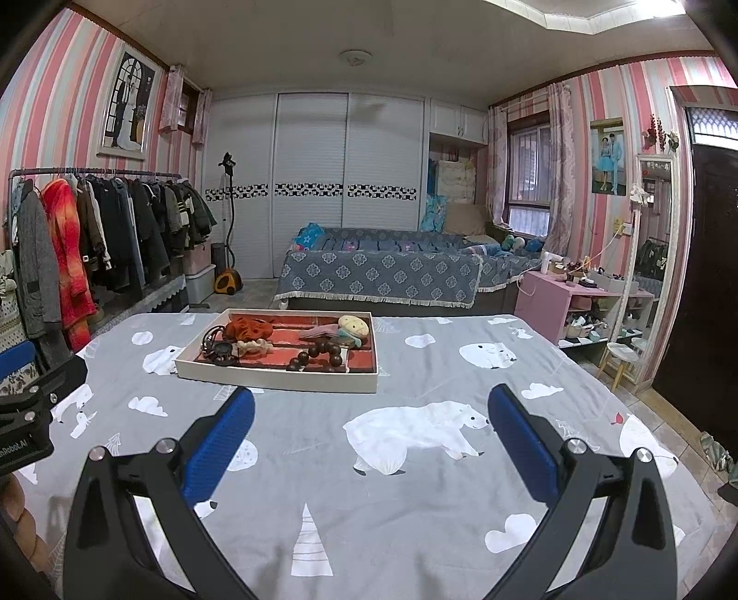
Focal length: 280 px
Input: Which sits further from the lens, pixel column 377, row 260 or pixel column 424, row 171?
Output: pixel column 424, row 171
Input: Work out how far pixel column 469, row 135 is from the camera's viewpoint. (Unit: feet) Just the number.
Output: 10.9
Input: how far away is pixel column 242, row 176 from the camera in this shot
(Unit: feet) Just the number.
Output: 10.5
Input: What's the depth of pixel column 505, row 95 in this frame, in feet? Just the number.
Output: 8.7
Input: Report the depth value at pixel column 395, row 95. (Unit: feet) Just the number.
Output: 10.0
